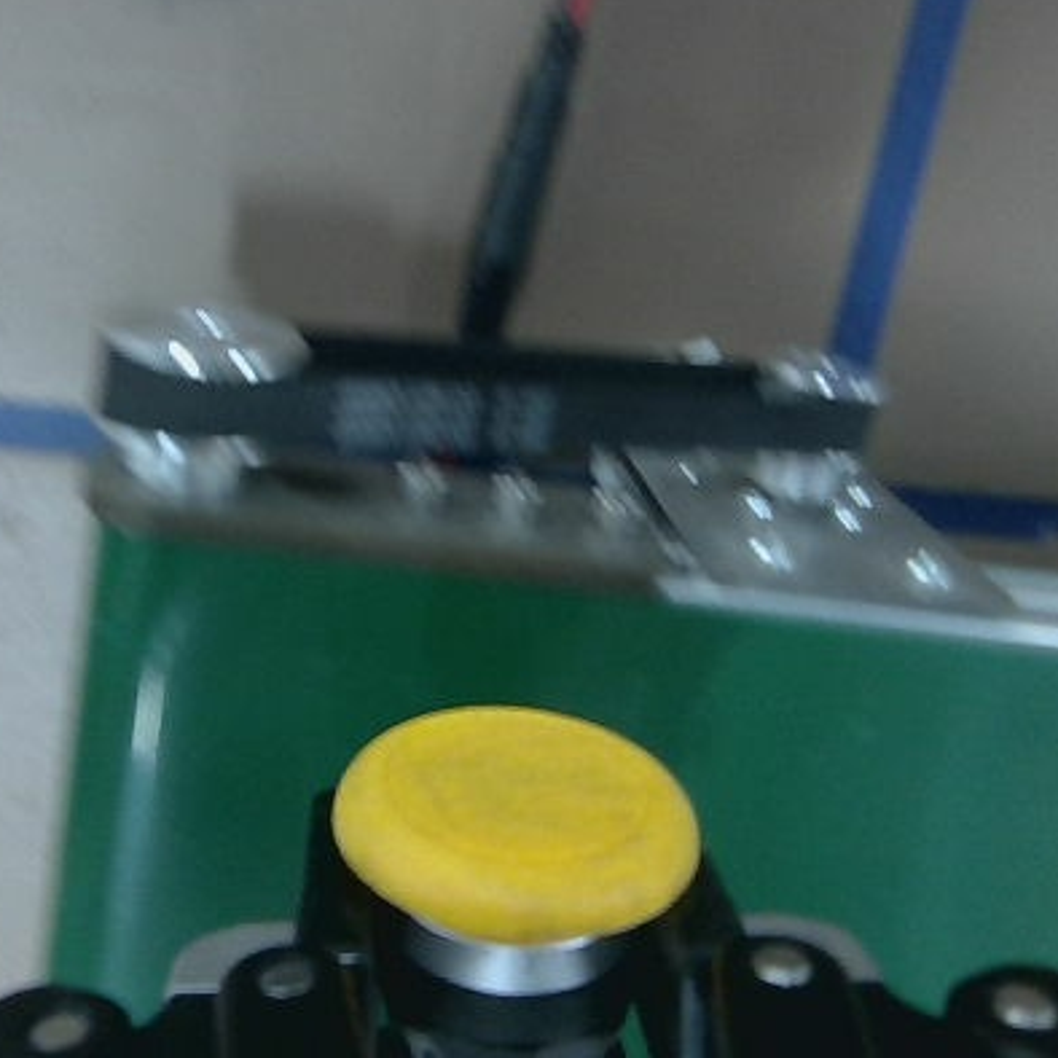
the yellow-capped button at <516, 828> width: 3.9 cm.
